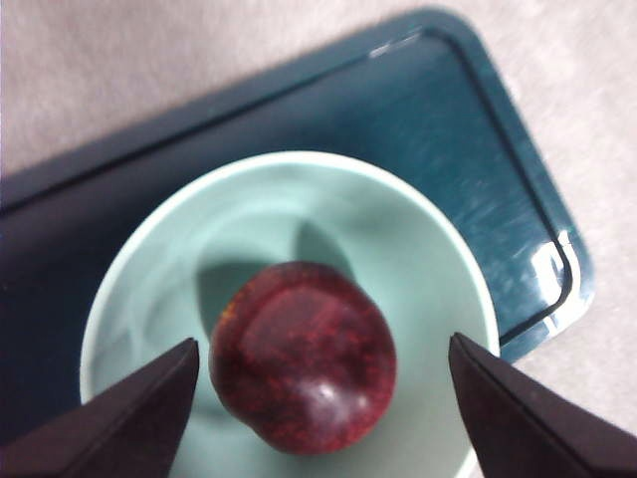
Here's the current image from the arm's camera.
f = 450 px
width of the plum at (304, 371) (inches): 2
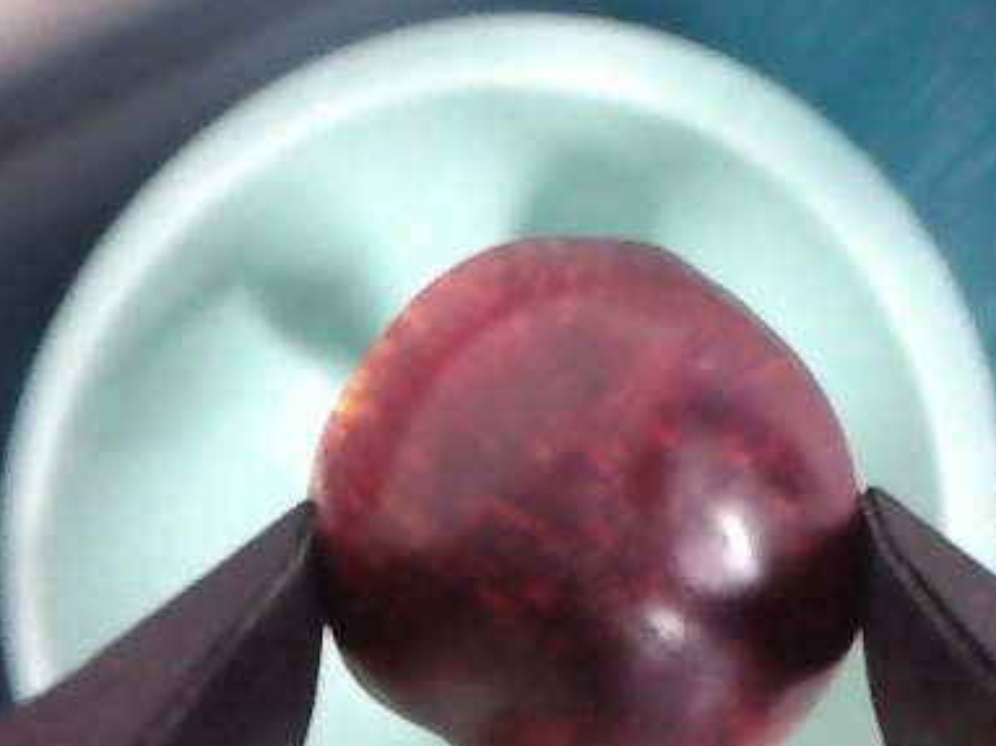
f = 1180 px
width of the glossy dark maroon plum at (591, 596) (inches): 2
